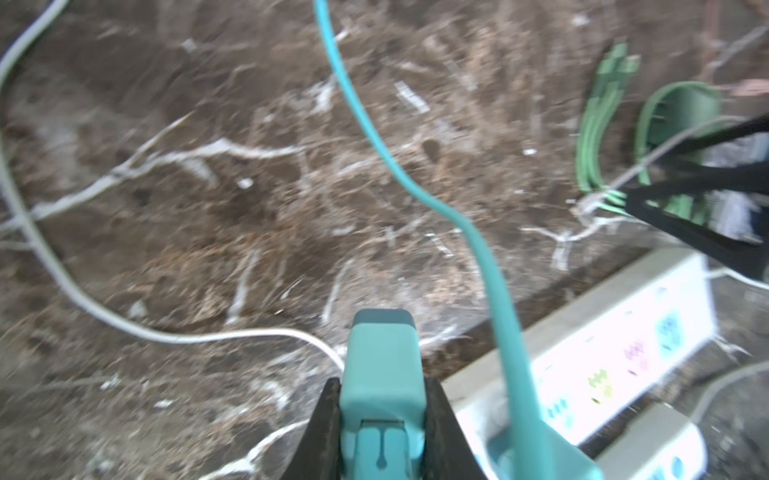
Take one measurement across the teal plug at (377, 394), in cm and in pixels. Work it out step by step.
Physical span ≈ 2.4 cm
Edge pixels: (340, 394), (425, 394)
Span in the image = 425 - 340 = 85 px
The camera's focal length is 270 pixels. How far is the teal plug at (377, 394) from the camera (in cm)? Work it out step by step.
Distance = focal length × physical span / span in the image = 270 × 2.4 / 85 = 7.6 cm
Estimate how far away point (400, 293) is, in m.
0.185
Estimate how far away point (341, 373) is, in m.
0.174
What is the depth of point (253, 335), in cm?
15.8
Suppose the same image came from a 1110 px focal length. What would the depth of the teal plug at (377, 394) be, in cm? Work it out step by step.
Distance = focal length × physical span / span in the image = 1110 × 2.4 / 85 = 31.3 cm
